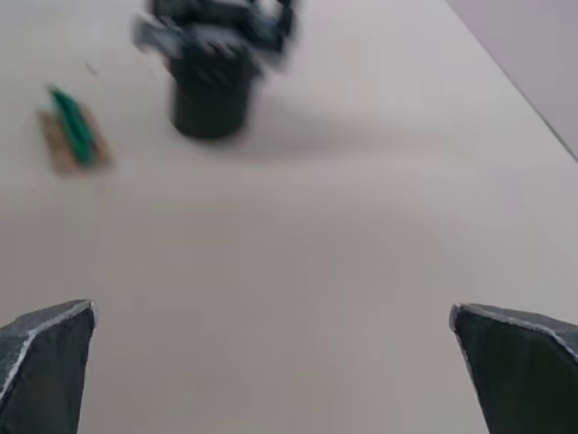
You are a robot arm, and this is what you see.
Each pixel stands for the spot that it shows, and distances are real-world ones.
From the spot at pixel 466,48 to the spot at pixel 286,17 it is 15.4 centimetres.
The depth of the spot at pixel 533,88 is 35.4 centimetres.
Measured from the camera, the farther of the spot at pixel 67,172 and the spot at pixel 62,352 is the spot at pixel 67,172.
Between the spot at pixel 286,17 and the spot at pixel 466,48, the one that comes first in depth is the spot at pixel 286,17.
